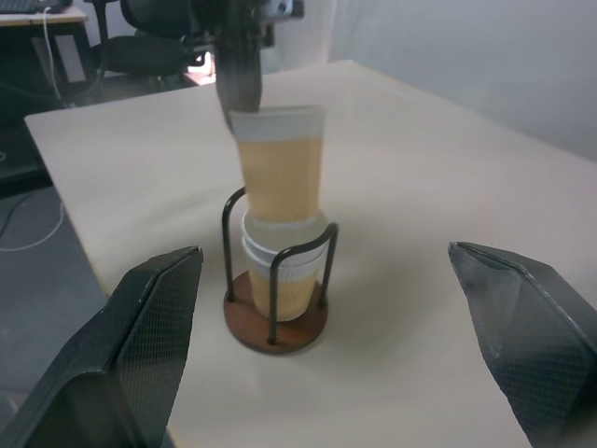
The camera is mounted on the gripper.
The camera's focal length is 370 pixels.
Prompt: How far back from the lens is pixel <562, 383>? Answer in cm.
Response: 6.2

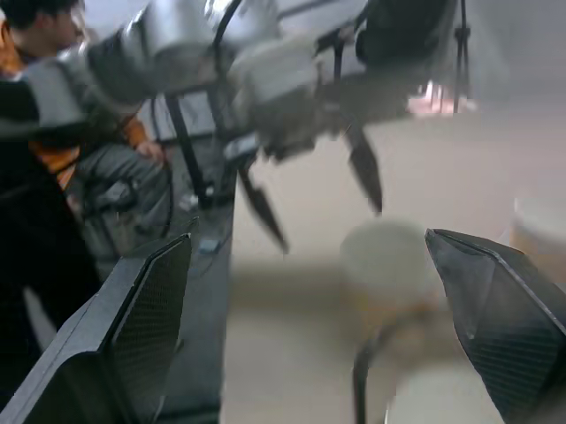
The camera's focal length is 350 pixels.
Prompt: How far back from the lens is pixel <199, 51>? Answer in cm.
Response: 27.2

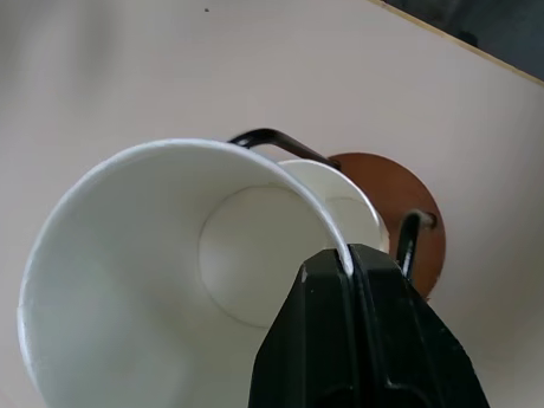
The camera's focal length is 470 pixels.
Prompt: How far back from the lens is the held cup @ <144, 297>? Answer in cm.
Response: 13.2

